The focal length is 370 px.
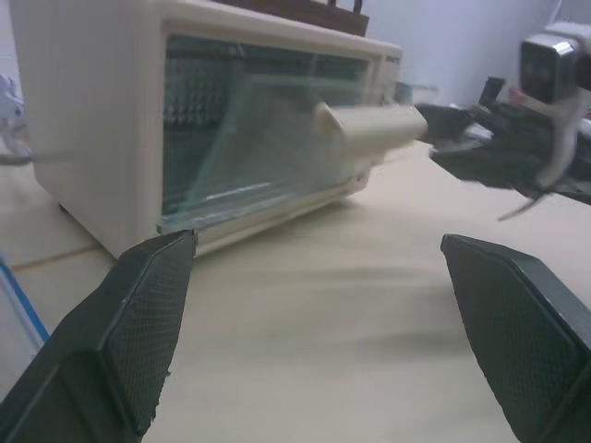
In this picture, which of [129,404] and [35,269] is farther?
[35,269]

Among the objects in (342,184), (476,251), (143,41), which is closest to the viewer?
(476,251)

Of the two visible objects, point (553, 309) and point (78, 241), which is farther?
point (78, 241)

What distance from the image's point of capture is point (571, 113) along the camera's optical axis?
26.2 centimetres

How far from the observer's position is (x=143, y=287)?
0.07m

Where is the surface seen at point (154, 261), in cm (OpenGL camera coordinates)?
(-2.9, -0.8, -7.4)

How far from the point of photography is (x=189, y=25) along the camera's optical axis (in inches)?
7.69

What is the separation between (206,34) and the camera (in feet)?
0.67

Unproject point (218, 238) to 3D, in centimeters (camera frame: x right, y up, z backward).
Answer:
(-6.3, -1.3, -29.8)

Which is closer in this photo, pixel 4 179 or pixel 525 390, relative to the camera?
pixel 525 390

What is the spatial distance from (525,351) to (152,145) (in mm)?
207

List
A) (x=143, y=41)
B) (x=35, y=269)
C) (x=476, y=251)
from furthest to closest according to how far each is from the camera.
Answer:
(x=35, y=269), (x=143, y=41), (x=476, y=251)

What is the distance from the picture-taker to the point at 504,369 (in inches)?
2.85

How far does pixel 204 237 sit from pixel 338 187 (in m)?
0.19

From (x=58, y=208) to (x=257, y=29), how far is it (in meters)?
0.25

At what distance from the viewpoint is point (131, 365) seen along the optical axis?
6.3 centimetres

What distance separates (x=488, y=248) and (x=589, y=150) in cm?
27.1

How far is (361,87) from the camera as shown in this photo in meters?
0.37

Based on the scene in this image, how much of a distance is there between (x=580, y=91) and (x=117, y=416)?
330 millimetres

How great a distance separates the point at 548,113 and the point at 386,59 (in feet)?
0.52

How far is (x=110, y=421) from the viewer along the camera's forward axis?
0.06 metres

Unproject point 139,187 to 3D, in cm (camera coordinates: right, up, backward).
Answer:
(-9.6, 2.2, -22.4)

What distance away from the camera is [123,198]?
241mm
